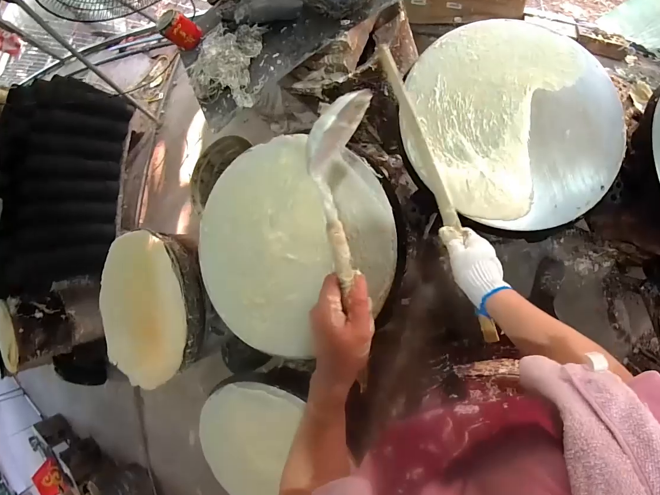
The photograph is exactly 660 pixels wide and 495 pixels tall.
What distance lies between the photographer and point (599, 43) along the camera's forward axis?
103.6 centimetres

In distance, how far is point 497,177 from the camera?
1.648ft

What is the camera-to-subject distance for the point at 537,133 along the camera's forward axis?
1.594 ft

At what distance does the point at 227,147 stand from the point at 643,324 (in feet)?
5.711

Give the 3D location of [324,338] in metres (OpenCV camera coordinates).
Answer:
(-0.007, 0.090, 0.357)

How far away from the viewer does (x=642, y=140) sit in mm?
457

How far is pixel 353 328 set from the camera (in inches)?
13.95

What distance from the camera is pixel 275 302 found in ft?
2.036

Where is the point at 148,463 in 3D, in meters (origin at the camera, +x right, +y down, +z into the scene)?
(-1.420, 1.434, 2.015)

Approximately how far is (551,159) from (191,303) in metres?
0.780

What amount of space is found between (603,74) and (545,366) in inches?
21.03

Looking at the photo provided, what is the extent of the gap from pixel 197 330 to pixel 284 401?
29.8cm

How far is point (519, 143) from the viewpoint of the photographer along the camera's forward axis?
19.31 inches

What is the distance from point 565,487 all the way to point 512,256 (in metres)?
1.172

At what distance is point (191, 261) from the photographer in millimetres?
838

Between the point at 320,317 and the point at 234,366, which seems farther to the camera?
the point at 234,366

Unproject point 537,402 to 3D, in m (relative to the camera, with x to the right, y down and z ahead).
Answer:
(0.165, 0.130, 0.244)

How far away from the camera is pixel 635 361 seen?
99.3cm

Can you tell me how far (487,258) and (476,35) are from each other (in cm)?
40.4
